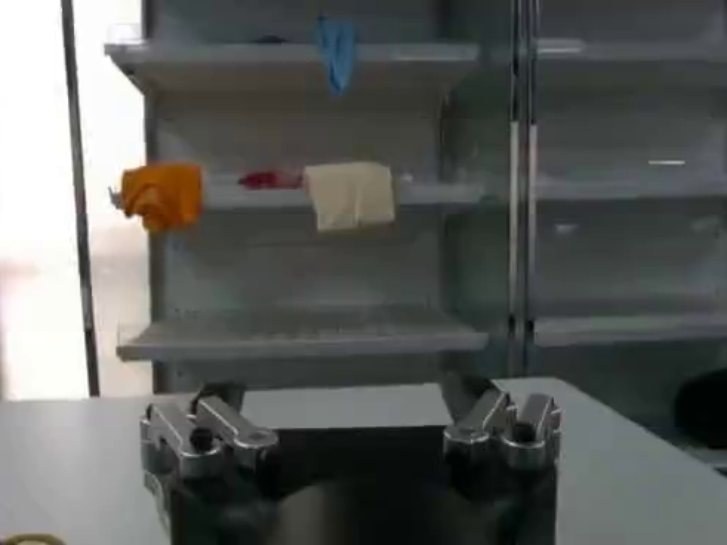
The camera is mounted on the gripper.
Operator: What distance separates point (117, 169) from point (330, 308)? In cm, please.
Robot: approx 88 cm
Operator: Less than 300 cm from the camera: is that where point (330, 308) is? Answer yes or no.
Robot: Yes
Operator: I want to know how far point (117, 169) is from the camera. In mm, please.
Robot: 1630 mm, roughly.
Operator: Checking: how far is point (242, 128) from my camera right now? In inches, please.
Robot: The camera is 59 in from point (242, 128).
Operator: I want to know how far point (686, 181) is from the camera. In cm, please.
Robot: Approximately 128 cm.
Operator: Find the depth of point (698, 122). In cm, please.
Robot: The camera is 162 cm from point (698, 122).
